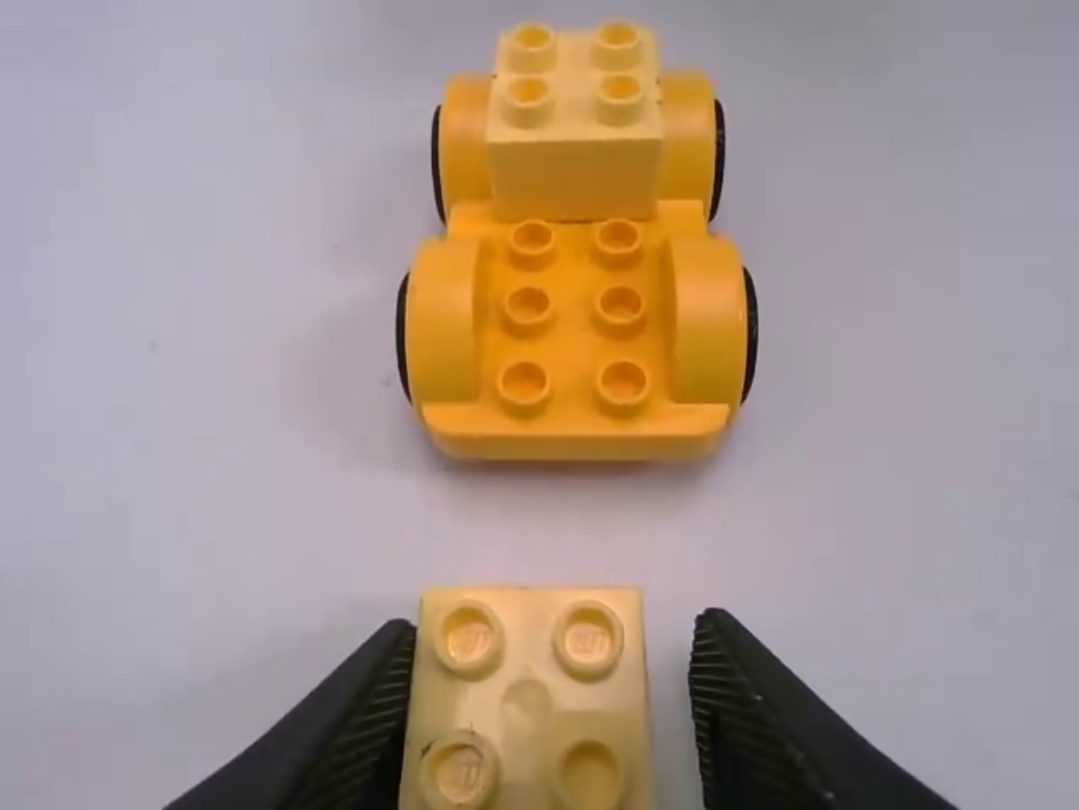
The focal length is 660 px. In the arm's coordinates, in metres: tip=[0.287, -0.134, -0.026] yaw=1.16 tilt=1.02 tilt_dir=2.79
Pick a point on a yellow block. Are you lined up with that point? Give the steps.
Yellow block: at (585, 341)
Going straight down, the gripper lands at: (557, 650)
Error right in the picture: about 0.007 m
Error up in the picture: about 0.050 m
Picture right, in the arm's axes = (cos(yaw), sin(yaw)) = (cos(1.16), sin(1.16)) = (0.399, 0.917)
Picture up, in the arm's axes = (-sin(yaw), cos(yaw)) = (-0.917, 0.399)
Move = error right * picture right + error up * picture up = 0.007 * (0.399, 0.917) + 0.050 * (-0.917, 0.399) = (-0.043, 0.026) m
Target = tip + move = (0.287, -0.134) + (-0.043, 0.026) = (0.244, -0.108) m
Distance to move = sqrt((-0.043)^2 + 0.026^2) = 0.050 m
Lined up (within 0.02 m)? 0.050 >= 0.02, so no
